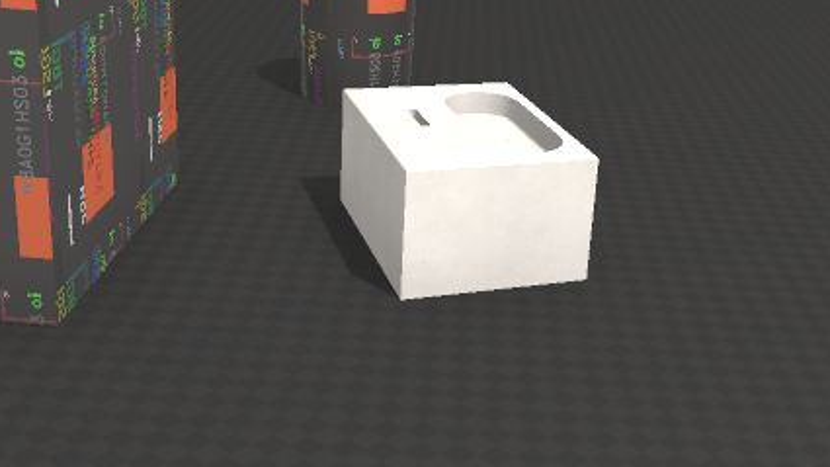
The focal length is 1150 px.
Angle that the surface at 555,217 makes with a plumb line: 0 deg
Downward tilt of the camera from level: 24 deg
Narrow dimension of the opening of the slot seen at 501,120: 3.7 cm
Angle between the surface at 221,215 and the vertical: 90 deg
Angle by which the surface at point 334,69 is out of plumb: 2 deg
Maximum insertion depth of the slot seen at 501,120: 1.1 cm
